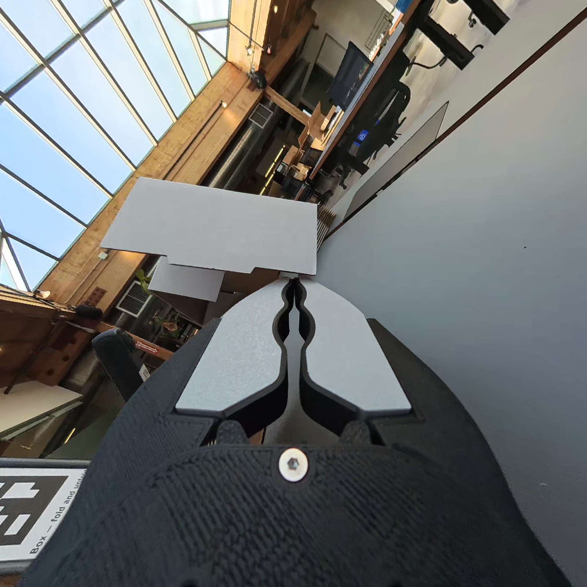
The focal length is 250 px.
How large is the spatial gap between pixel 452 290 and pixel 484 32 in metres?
3.751

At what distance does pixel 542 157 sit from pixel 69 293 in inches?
253.65

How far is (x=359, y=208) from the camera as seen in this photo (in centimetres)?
52.3

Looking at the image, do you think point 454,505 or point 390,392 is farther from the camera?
point 390,392

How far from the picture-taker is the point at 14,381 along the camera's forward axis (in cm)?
379.0

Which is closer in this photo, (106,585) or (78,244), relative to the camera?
(106,585)

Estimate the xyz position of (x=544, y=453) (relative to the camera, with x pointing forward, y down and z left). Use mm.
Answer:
(98, 64, -100)

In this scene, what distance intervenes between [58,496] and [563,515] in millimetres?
872

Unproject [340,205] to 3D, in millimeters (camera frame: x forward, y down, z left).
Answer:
(688, -246, -132)

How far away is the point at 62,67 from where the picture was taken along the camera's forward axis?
4.036m

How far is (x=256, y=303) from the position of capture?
104 mm

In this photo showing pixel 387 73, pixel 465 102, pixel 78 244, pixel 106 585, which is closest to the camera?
pixel 106 585

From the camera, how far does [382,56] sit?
59.82 inches

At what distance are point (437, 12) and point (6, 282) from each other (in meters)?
8.697

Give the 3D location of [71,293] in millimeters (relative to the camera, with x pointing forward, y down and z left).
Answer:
(4774, 3, 4294)

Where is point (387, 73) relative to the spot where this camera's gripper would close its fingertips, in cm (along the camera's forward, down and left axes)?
(124.5, -123.2, -52.9)

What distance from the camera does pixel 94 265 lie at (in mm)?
4951

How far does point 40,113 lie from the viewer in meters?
4.005

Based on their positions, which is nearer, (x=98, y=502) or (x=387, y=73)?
(x=98, y=502)

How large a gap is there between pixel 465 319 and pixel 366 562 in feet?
0.525

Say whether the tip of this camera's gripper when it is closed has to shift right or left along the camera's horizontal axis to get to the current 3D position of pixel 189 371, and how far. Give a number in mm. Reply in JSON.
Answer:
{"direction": "left", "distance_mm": 32}

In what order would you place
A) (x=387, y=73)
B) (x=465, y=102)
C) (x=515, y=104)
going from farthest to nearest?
(x=387, y=73) > (x=465, y=102) > (x=515, y=104)

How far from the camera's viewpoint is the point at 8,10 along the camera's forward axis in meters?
3.361

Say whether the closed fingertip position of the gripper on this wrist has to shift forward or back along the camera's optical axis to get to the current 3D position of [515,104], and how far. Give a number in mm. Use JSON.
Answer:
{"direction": "forward", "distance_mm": 82}

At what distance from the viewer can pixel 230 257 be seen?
11.5 cm

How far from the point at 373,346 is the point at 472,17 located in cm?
451.4

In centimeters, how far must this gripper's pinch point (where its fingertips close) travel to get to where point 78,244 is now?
653.5
